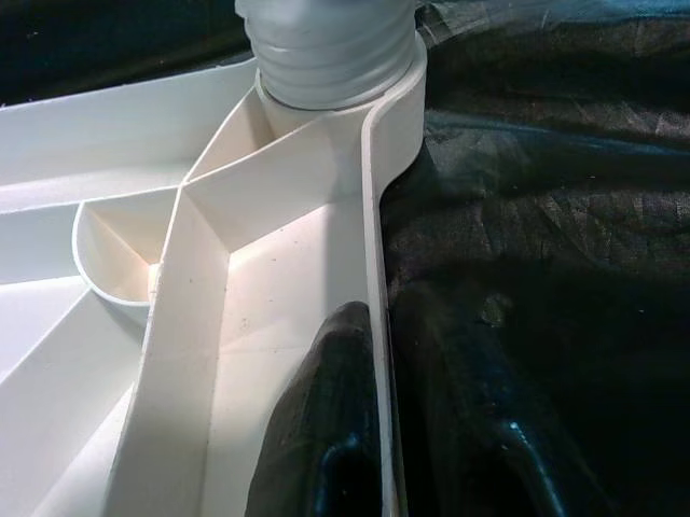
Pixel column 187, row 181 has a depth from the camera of 5.0 inches.
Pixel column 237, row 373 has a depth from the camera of 4.7 inches.
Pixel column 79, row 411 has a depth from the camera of 4.5 inches.
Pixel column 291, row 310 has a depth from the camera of 5.0 inches.
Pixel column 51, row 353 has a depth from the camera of 4.3 inches.
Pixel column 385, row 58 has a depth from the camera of 4.7 inches.
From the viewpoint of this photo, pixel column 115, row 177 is 7.9 inches away.
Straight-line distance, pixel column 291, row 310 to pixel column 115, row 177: 5.1 inches.
